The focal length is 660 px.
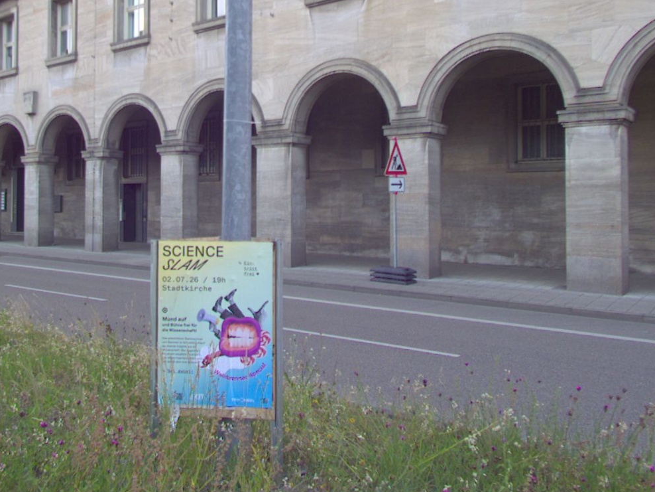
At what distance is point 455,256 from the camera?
1838 cm

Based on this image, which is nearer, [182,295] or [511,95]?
[182,295]

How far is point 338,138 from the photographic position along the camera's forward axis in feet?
65.8

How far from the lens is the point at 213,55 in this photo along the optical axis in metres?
17.9

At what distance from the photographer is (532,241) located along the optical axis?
1745cm

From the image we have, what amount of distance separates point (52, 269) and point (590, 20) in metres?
13.6

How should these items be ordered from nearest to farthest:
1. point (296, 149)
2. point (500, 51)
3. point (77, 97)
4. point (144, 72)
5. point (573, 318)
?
point (573, 318), point (500, 51), point (296, 149), point (144, 72), point (77, 97)

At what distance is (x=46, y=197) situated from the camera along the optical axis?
897 inches

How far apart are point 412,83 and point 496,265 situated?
5358mm

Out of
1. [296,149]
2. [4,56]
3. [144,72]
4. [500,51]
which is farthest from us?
[4,56]

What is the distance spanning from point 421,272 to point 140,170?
13.8 metres

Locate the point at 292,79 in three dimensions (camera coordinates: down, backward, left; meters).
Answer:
(-4.09, -16.67, 0.90)

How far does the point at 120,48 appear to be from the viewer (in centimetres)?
1984

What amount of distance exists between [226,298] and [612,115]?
7.75m

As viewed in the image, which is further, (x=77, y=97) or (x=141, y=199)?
(x=141, y=199)

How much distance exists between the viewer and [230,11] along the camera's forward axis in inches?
138

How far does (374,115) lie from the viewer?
758 inches

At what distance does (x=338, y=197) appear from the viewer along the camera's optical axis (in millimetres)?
20172

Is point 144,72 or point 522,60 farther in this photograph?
point 144,72

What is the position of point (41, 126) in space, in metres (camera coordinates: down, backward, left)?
(-4.10, -22.17, 10.21)

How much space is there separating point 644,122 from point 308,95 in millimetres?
7455

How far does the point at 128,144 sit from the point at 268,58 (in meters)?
10.2

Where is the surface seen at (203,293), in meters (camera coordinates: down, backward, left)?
(0.91, -12.90, 2.43)
